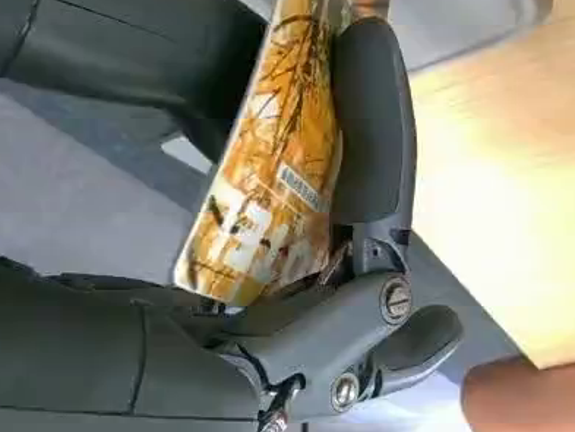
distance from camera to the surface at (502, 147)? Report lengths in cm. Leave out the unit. 26.0
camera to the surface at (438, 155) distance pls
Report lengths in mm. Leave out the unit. 269
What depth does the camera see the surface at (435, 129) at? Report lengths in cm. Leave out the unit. 25.2
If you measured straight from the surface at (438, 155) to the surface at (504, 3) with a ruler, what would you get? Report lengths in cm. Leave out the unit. 11.9
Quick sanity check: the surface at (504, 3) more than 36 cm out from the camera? no
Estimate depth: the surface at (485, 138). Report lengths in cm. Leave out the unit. 25.5
